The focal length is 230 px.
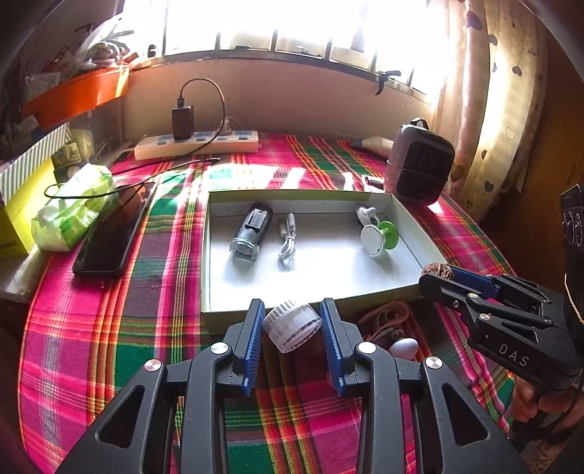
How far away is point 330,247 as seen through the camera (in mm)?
241

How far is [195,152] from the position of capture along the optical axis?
367mm

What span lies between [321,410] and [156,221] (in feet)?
0.830

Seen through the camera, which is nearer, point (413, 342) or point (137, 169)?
point (413, 342)

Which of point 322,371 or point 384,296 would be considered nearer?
point 322,371

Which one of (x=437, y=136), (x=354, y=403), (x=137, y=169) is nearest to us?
(x=354, y=403)

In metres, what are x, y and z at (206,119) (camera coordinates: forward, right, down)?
(0.466, -0.214, -0.320)

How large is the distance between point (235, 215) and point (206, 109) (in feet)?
1.279

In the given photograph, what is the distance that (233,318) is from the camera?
5.54 inches

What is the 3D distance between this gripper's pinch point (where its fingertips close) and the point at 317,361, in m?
0.059

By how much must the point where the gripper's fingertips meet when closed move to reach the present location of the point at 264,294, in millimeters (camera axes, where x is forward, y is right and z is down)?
(57, -23, 5)

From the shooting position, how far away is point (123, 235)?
19.8cm

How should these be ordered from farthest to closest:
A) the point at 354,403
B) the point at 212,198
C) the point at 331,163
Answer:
the point at 331,163 → the point at 212,198 → the point at 354,403

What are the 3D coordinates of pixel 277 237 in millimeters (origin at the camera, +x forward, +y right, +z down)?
(238, -15, -11)

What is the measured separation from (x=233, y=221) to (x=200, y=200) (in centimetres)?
6.5

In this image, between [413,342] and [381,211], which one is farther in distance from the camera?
[381,211]

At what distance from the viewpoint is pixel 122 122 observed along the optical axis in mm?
382

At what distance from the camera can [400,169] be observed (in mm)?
307

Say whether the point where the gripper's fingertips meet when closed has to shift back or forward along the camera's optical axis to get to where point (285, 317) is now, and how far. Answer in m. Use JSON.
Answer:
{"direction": "back", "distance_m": 0.027}

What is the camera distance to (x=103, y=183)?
217mm

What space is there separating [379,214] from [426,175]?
0.114m

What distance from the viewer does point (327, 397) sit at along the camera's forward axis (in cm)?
13.4

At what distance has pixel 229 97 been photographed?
0.445m

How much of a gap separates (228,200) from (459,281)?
241mm

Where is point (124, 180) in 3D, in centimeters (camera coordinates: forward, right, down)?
(28.7, -27.8, -11.2)

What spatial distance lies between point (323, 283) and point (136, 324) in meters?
0.171

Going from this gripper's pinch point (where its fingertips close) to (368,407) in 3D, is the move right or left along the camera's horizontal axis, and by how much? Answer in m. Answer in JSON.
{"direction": "right", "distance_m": 0.022}
